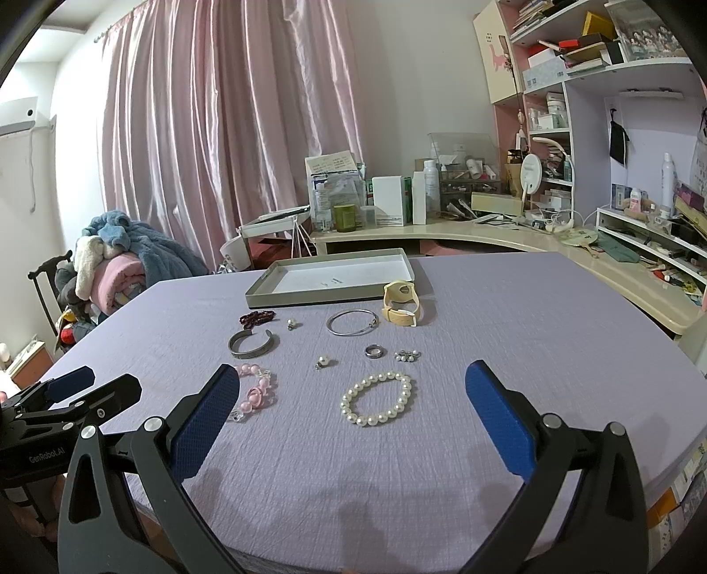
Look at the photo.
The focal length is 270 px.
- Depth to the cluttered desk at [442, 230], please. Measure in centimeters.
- 89.2 centimeters
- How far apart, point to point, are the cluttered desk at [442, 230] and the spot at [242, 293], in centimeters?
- 68.0 centimeters
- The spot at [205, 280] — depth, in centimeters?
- 65.7 centimeters
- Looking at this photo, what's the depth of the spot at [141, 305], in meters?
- 0.551 meters
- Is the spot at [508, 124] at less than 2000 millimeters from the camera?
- yep
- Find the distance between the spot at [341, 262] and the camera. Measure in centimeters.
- 61.2 centimeters
